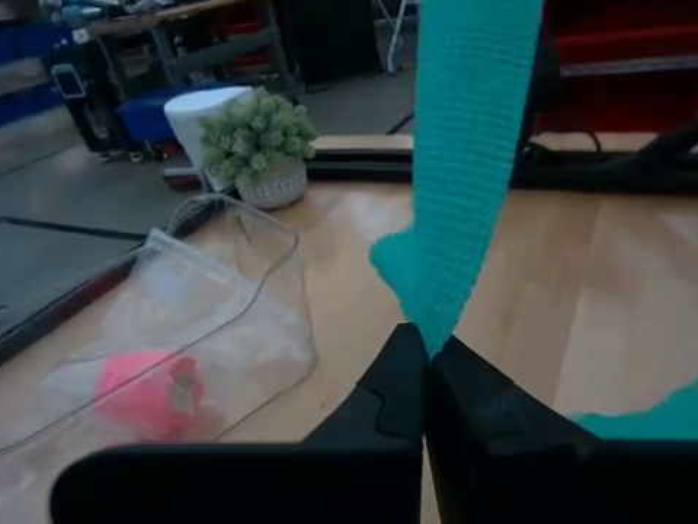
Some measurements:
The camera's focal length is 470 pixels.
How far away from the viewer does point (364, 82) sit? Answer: 4.430 meters.
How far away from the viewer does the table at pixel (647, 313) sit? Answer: 0.341 meters.
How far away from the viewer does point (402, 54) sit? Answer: 4.630 meters.
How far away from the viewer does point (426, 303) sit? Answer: 0.096 meters.
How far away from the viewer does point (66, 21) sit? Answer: 3.246 meters.
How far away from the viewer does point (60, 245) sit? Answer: 2.810 meters.
